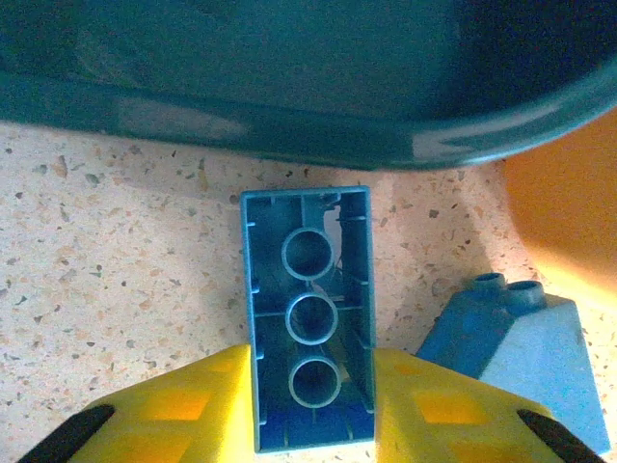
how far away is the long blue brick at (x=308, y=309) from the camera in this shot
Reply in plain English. Relative to the camera, the long blue brick at (x=308, y=309) sits at a depth of 10.6 cm.
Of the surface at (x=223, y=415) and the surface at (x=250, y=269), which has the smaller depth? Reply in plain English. Between the surface at (x=223, y=415) and the surface at (x=250, y=269), the one that comes first in depth is the surface at (x=223, y=415).
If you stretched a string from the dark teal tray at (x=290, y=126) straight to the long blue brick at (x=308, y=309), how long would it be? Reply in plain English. The distance separating the dark teal tray at (x=290, y=126) and the long blue brick at (x=308, y=309) is roughly 6.9 cm.
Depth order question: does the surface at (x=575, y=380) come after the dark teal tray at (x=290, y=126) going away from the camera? yes
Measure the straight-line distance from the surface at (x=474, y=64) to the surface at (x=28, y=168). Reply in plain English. The Euclidean distance from the surface at (x=474, y=64) to the surface at (x=28, y=168) measures 13.0 cm.
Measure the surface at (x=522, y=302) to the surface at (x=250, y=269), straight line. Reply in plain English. Measured point to point, the surface at (x=522, y=302) and the surface at (x=250, y=269) are 6.8 cm apart.
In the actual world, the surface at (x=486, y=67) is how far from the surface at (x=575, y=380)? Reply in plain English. distance from the surface at (x=486, y=67) to the surface at (x=575, y=380) is roughly 8.2 cm
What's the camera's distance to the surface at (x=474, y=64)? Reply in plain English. The surface at (x=474, y=64) sits 10.4 cm from the camera.
